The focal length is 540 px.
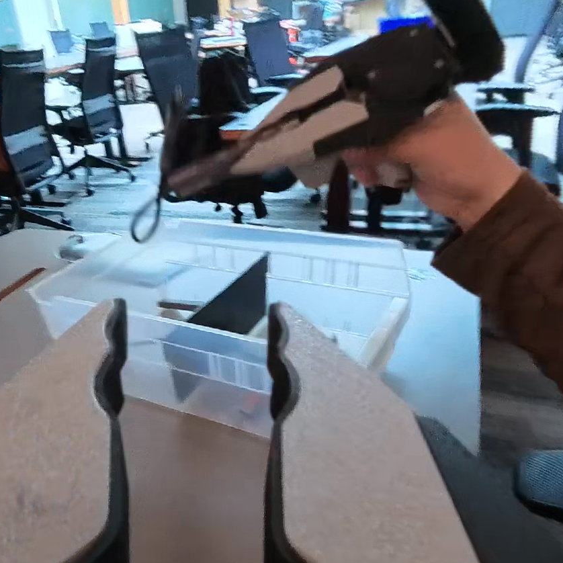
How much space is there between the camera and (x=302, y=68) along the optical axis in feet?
11.180

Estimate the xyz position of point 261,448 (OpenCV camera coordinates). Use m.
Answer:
(-0.019, 0.137, 0.426)

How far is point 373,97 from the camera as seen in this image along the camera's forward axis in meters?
0.401

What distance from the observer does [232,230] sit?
0.604 metres

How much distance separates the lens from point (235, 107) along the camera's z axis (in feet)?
7.139

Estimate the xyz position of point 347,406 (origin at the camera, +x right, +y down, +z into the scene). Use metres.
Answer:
(0.011, 0.023, 0.096)

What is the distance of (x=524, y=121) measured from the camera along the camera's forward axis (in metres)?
1.991

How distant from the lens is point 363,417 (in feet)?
0.307

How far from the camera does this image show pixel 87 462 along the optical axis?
7.7 centimetres

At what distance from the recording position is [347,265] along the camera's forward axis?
0.568 metres

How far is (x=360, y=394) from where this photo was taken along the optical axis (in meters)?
0.099

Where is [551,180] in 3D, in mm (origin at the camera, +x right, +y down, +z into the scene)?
(925, -328, 2152)
